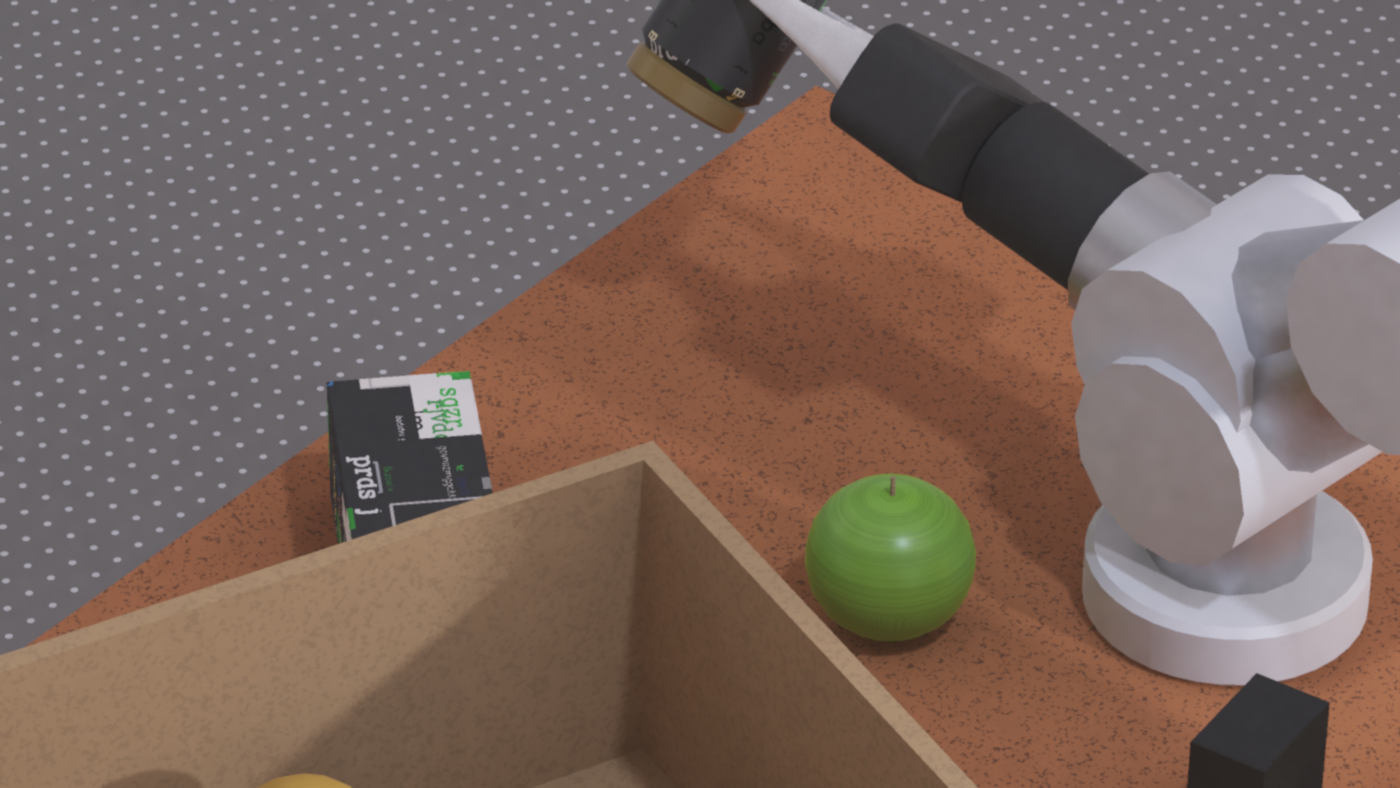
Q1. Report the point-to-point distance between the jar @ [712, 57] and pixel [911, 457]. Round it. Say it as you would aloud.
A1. twenty-three centimetres

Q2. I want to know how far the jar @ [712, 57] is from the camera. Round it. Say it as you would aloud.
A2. two hundred ninety-nine centimetres

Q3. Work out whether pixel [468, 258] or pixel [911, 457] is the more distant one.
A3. pixel [468, 258]

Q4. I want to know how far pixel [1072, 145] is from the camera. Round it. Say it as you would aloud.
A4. two hundred ninety centimetres

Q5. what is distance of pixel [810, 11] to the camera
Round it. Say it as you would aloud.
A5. two hundred ninety-four centimetres

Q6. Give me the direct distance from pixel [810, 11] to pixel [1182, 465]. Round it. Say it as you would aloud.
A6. twenty-nine centimetres

